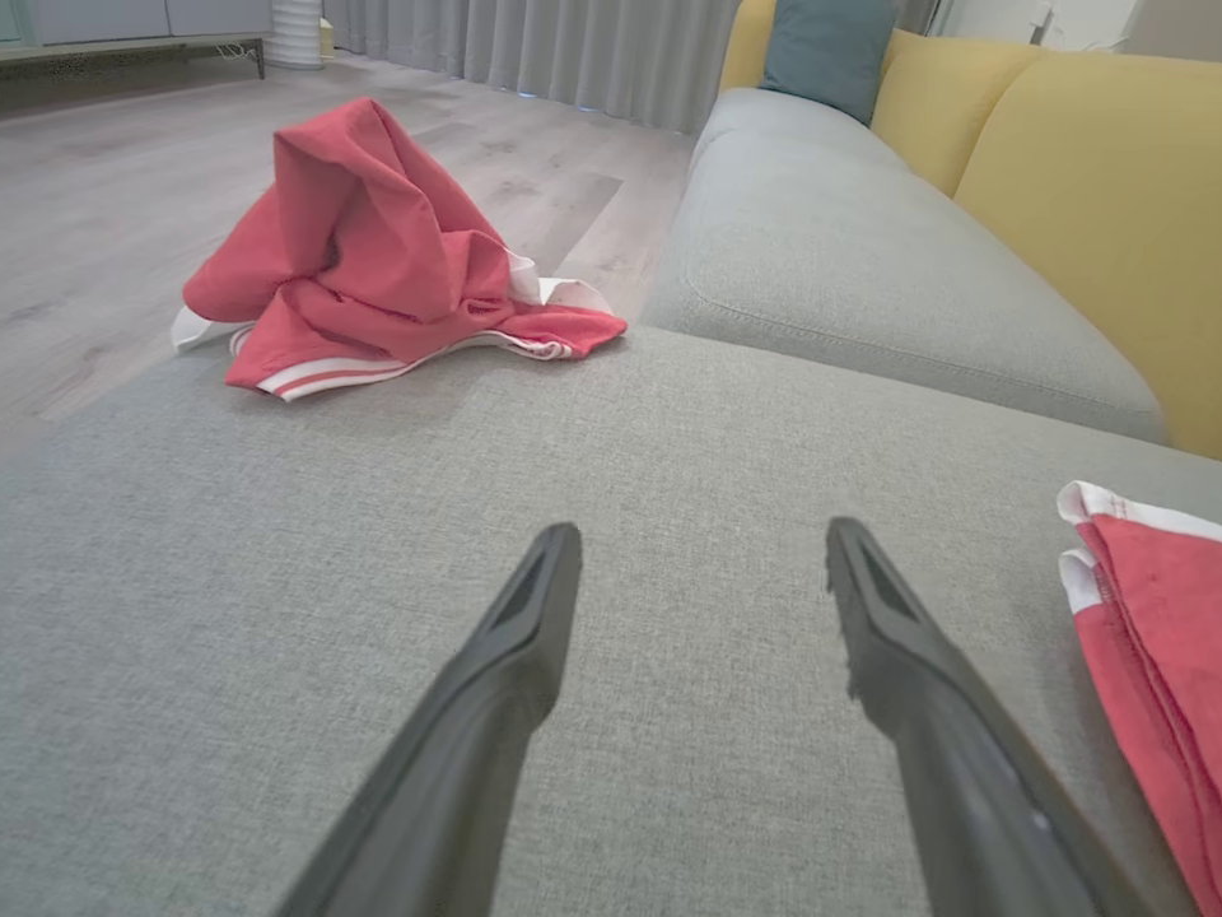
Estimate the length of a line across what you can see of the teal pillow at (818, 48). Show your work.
Actual size: about 43.3 cm
Opposite edges: (770, 37), (881, 63)
Size in pixels = sqrt((881 - 770)^2 + (63 - 37)^2) = 114 px
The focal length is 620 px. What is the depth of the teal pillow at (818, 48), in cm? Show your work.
Distance from the camera = focal length * actual size / size in pixels = 620 * 43.3 / 114 = 235.5 cm
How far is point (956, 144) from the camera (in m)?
1.490
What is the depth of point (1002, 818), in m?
0.057
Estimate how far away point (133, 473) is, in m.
0.229
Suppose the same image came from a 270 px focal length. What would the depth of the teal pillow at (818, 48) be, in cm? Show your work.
Distance from the camera = focal length * actual size / size in pixels = 270 * 43.3 / 114 = 102.6 cm
